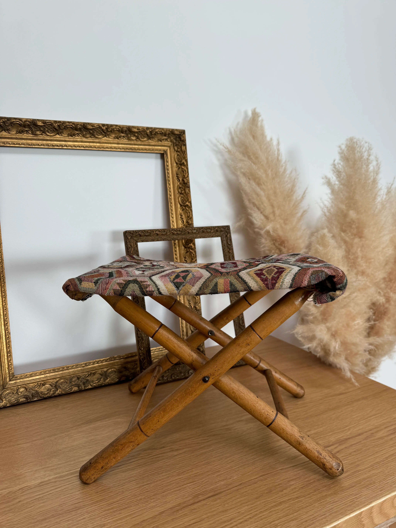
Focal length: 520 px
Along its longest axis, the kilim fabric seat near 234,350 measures 35.2 centimetres.
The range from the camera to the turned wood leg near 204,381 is 66.7 centimetres.
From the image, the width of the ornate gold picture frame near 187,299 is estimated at 23.6 centimetres.
